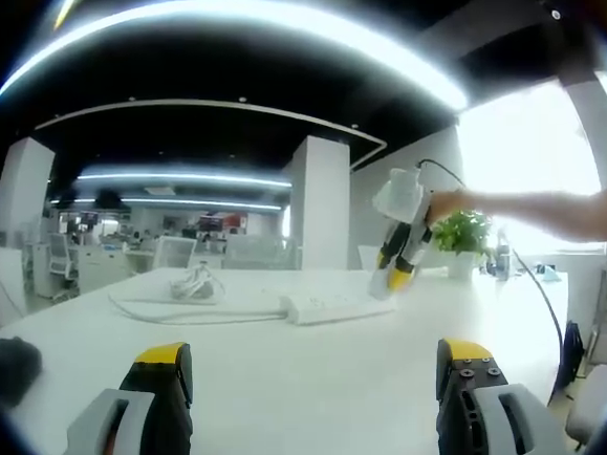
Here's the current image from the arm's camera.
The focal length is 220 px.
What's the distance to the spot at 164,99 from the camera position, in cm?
215.4 centimetres
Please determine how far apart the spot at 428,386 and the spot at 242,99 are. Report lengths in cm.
300.6 centimetres
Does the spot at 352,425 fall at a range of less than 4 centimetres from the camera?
nope
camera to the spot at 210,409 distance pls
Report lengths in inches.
4.1 inches
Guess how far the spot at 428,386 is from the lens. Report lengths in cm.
13.1 centimetres
